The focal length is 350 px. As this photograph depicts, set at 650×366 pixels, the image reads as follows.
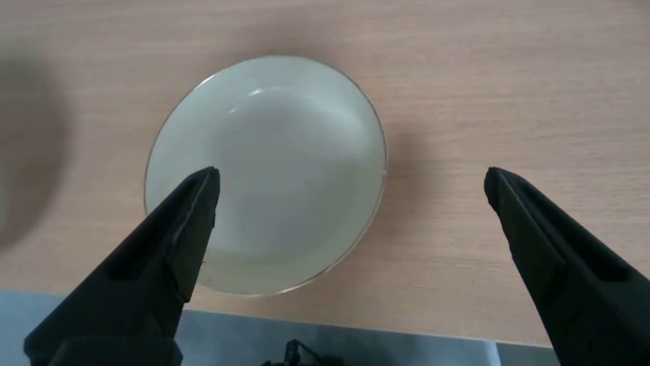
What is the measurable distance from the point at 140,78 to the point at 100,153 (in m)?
0.069

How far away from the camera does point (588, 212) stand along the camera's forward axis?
187 millimetres

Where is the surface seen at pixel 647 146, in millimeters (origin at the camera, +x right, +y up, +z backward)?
(181, 20, -192)

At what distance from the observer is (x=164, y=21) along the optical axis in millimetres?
295

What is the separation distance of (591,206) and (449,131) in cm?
8.8

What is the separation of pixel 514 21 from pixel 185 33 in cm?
24.7

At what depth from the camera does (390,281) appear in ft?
0.658

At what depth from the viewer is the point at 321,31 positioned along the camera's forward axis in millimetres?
258

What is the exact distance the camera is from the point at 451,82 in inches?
8.87

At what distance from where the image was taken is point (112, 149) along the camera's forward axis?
0.277 meters

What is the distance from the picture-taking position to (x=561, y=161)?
0.655ft

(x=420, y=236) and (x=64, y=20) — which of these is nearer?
(x=420, y=236)

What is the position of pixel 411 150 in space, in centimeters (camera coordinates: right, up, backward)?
(5.5, 2.0, -21.9)

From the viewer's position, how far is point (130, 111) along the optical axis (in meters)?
0.283

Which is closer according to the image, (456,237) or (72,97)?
(456,237)

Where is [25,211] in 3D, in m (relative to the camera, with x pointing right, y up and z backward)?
(-0.237, -0.023, -0.276)

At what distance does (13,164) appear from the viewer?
0.289 m

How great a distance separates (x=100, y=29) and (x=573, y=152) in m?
0.378

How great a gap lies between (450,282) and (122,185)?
0.793 ft

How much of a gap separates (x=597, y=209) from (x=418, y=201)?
9.6 centimetres
